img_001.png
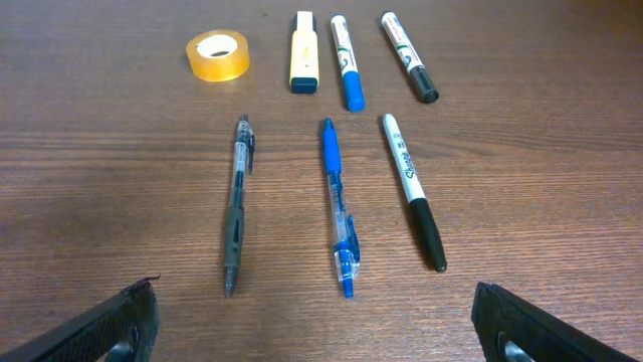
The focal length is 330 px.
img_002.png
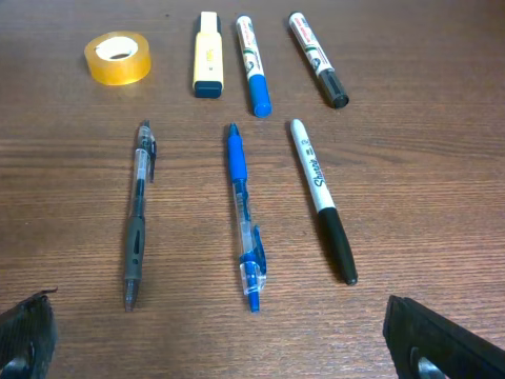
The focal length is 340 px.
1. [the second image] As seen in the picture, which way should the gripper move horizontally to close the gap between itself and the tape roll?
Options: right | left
left
